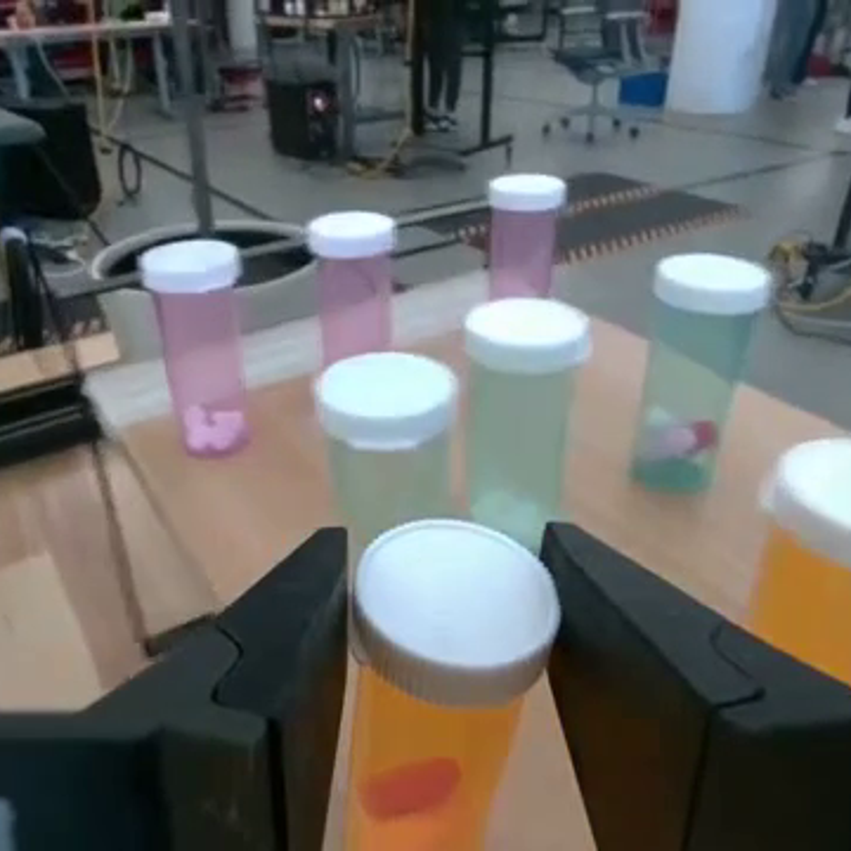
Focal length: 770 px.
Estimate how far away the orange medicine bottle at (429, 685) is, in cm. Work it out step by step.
Physical size: about 2.0 cm
Edges: (357, 683), (527, 689)
Size in pixels = sqrt((527 - 357)^2 + (689 - 683)^2) = 170 px
Distance = focal length * physical size / size in pixels = 770 * 2.0 / 170 = 9.1 cm
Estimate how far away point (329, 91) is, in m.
4.740
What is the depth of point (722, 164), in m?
4.384
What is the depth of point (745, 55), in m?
4.912
